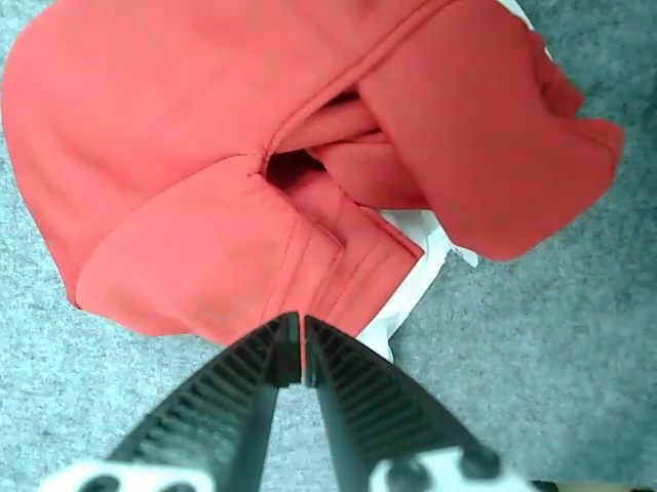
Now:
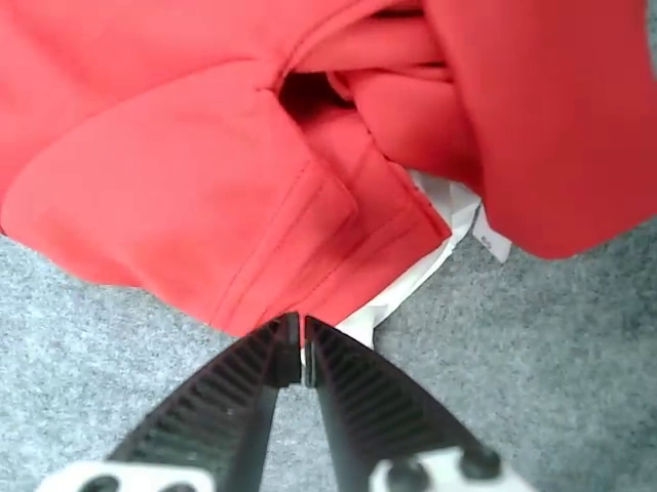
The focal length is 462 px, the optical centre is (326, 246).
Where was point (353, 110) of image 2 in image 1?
[326, 173]
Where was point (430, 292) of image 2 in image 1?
[435, 297]
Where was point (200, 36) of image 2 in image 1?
[201, 142]
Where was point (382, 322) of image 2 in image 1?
[397, 330]
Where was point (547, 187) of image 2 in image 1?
[482, 207]
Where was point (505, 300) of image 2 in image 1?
[503, 294]
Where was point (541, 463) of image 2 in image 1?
[569, 435]
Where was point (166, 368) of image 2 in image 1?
hidden
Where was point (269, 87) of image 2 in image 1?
[257, 172]
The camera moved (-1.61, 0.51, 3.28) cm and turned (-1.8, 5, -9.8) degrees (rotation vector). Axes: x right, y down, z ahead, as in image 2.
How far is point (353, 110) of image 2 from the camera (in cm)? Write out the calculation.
Same point in image 1: (326, 173)
Lens distortion: small
Corrected for the turn = (326, 173) rotated by (1.8, -5, 9.8) degrees = (299, 156)
Shift in x = 299 - 353 = -54 px
Pixels from centre = 299 - 326 = -27 px
Depth = (focal length * move right - pixels from centre * move ahead) / shift = (462 * (-1.61) - (-27) * 3.28) / (-54) = (-743.82 - (-88.56)) / (-54) = -655.26 / (-54) = 12.1 cm
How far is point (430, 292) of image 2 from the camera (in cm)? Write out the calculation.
Same point in image 1: (435, 297)
Lens distortion: small
Corrected for the turn = (435, 297) rotated by (1.8, -5, 9.8) degrees = (384, 296)
Shift in x = 384 - 430 = -46 px
Pixels from centre = 384 - 326 = 58 px
Depth = (focal length * move right - pixels from centre * move ahead) / shift = (462 * (-1.61) - 58 * 3.28) / (-46) = (-743.82 - 190.24) / (-46) = -934.06 / (-46) = 20.3 cm
